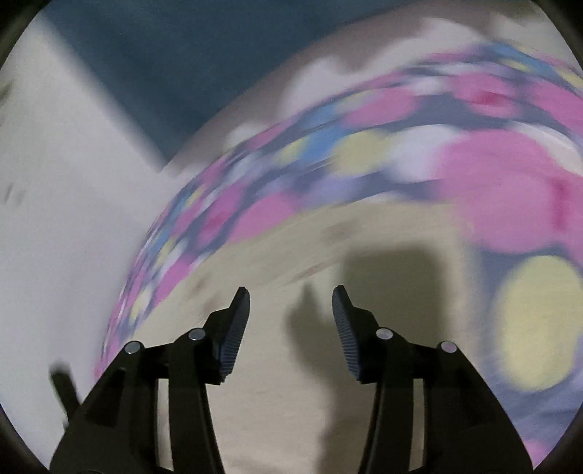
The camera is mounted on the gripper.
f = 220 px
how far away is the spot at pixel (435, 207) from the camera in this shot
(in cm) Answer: The z-distance from the camera to the spot at pixel (435, 207) is 18.0 centimetres.
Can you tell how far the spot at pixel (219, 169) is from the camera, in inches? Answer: The distance from the camera to the spot at pixel (219, 169) is 26.3 inches.
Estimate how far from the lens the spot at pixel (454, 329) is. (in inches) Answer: The depth of the spot at pixel (454, 329) is 4.4 inches.
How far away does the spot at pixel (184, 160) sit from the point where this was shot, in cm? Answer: The z-distance from the camera to the spot at pixel (184, 160) is 73.6 centimetres.
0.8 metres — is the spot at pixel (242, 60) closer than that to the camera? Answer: Yes.
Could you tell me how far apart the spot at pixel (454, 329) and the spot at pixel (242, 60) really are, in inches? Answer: Straight-line distance, the spot at pixel (454, 329) to the spot at pixel (242, 60): 23.3 inches.
